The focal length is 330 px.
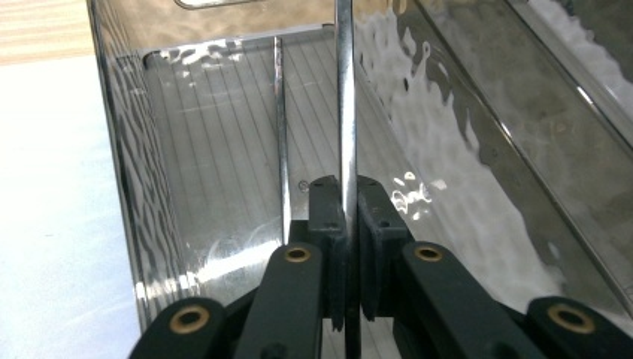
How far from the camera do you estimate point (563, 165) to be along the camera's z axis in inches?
6.86

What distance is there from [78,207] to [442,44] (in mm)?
209

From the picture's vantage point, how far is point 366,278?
0.082 m

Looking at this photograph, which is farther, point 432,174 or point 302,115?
point 302,115

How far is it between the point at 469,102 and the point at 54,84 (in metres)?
0.246

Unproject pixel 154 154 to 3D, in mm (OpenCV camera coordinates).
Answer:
(-87, -13, 173)

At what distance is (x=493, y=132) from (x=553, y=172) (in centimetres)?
6.6

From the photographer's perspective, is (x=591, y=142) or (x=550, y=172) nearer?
(x=591, y=142)

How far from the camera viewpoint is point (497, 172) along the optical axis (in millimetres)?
149

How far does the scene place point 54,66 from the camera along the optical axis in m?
0.210

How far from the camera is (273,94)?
223 millimetres

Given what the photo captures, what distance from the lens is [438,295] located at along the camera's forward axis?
0.058 meters

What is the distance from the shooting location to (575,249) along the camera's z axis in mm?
124

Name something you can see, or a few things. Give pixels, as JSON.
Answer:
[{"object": "thin metal rod", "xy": [344, 96]}]

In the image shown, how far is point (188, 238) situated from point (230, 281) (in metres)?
0.033

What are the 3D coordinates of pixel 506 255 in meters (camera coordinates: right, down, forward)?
(0.093, 0.037, 0.157)

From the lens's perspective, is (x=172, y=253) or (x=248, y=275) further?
(x=248, y=275)

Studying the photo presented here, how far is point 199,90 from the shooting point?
21.6cm
